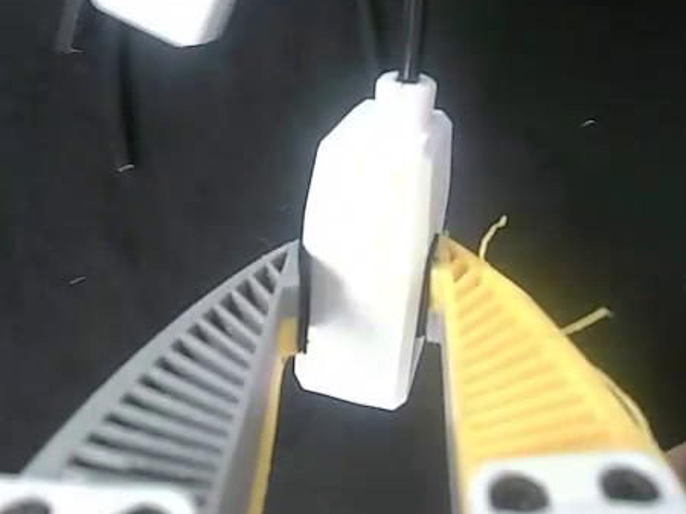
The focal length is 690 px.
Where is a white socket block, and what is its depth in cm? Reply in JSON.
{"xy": [378, 188], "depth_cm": 12.4}
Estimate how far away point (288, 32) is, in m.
0.201
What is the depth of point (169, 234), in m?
0.219
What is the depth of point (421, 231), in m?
0.126
